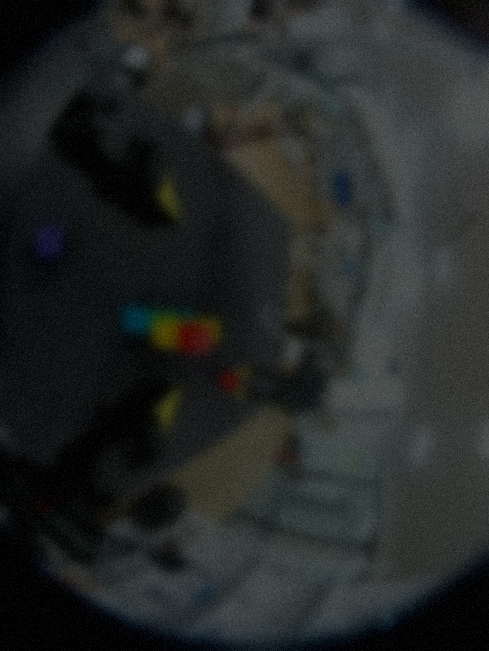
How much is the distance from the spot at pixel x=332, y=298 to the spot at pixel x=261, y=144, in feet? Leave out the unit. 10.2
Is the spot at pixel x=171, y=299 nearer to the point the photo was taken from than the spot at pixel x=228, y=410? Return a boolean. true
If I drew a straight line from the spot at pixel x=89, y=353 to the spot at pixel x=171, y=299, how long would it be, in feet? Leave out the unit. 0.5
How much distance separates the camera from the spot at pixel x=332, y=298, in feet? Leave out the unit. 13.4
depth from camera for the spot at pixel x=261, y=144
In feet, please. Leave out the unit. 6.5
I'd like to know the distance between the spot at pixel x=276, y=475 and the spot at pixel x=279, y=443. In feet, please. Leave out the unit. 2.6
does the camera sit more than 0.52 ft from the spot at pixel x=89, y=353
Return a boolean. true
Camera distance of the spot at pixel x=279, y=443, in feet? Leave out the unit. 11.9
